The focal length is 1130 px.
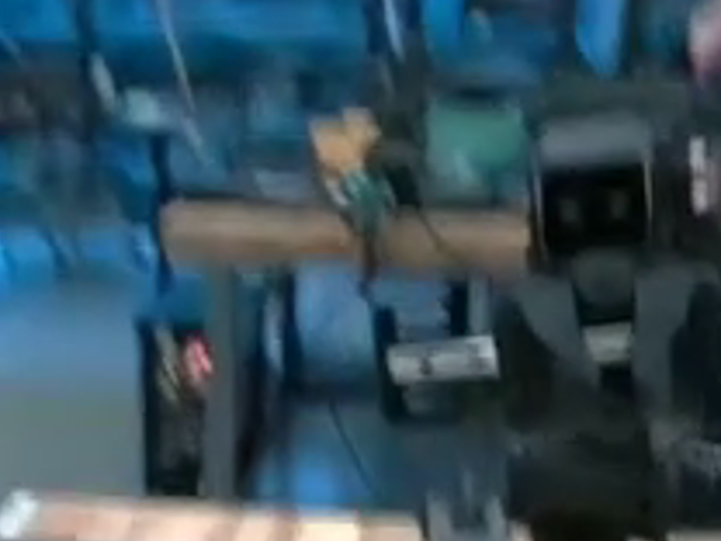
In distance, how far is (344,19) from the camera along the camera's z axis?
3.792 m

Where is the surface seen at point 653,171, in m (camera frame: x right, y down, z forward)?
(0.111, -0.037, 0.465)

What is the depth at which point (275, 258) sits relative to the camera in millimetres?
1854

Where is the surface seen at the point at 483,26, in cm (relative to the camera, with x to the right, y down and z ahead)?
(35.7, -73.6, 364.5)

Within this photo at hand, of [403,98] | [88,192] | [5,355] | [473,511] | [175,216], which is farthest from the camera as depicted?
[88,192]

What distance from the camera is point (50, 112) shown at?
3.766m

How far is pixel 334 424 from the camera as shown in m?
2.700

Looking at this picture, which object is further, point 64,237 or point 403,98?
point 64,237

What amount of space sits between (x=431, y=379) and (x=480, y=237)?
138.4 centimetres

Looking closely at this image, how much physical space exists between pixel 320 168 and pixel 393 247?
22.24 inches

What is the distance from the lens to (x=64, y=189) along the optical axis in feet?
12.779

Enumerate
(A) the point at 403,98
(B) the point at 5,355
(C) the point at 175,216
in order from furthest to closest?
(B) the point at 5,355
(A) the point at 403,98
(C) the point at 175,216

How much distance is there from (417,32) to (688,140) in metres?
3.308

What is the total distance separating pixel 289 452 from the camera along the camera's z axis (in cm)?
254.5

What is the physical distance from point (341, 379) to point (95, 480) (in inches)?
26.20

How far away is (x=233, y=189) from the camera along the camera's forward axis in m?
2.212

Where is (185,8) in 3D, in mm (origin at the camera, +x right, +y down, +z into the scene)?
(-584, -848, 3751)

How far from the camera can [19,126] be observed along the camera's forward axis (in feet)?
12.263

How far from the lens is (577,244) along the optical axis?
18.60 inches

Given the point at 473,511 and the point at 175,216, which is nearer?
the point at 473,511

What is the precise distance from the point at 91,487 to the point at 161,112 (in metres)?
1.582

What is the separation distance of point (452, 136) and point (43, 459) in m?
1.350

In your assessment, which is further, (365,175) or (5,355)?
(5,355)
